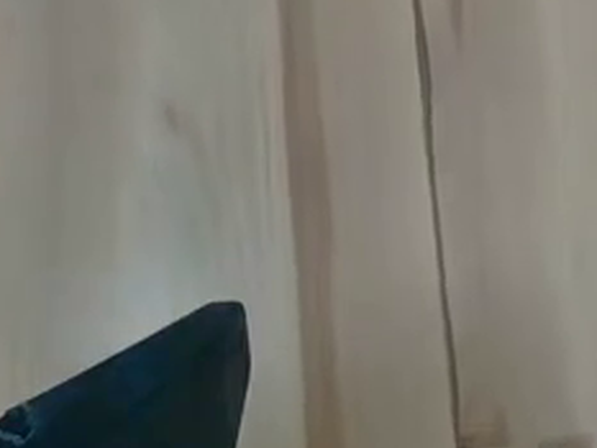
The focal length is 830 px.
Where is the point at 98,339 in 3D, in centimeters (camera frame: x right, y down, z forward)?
(-5.5, 3.3, 25.3)

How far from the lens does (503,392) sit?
9.90 inches

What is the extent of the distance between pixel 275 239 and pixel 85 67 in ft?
0.254

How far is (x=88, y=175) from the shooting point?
0.261 meters

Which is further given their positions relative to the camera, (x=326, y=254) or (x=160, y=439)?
(x=326, y=254)

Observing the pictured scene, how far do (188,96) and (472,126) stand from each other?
0.295 ft

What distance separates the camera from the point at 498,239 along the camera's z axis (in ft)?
0.854

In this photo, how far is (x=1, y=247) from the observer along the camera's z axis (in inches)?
10.12

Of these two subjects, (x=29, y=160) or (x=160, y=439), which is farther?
(x=29, y=160)

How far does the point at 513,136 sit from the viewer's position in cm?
26.7

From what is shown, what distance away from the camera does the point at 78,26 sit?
0.270m

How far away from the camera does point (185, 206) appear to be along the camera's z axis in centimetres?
26.0

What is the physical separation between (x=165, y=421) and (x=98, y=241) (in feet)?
0.586

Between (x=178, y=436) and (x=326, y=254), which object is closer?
(x=178, y=436)

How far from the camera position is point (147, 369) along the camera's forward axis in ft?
0.292

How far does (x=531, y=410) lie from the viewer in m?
0.251

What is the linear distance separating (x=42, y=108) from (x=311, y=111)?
7.9cm

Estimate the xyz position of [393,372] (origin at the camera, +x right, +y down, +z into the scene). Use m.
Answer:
(0.029, 0.045, 0.252)

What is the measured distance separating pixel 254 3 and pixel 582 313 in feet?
0.474

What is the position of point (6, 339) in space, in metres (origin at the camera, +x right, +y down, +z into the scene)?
(-0.080, 0.032, 0.253)

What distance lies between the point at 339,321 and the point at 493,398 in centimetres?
5.3
